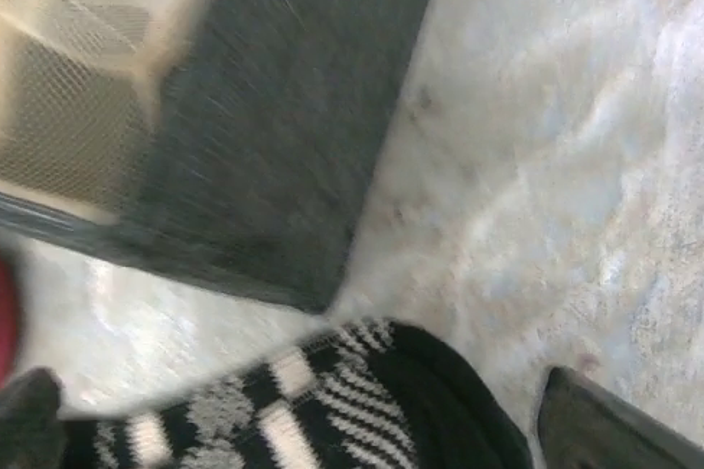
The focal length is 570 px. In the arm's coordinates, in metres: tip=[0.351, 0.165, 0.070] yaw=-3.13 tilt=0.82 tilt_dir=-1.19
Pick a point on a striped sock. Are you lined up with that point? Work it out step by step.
Striped sock: at (296, 466)
Spot straight below the gripper: (379, 386)
Gap right in the image ≈ -0.026 m
Gap up in the image ≈ -0.022 m
Image right, in the arm's axes = (cos(yaw), sin(yaw)) = (cos(-3.13), sin(-3.13)) = (-1.000, -0.012)
Image up, in the arm's axes = (-sin(yaw), cos(yaw)) = (0.012, -1.000)
Move = gap right * image right + gap up * image up = -0.026 * (-1.000, -0.012) + (-0.022) * (0.012, -1.000) = (0.026, 0.022) m
Goal = tip + move = (0.351, 0.165) + (0.026, 0.022) = (0.377, 0.187) m
Length of the move = sqrt(0.026^2 + 0.022^2) = 0.034 m
Lined up (within 0.02 m)? 0.034 >= 0.02, so no
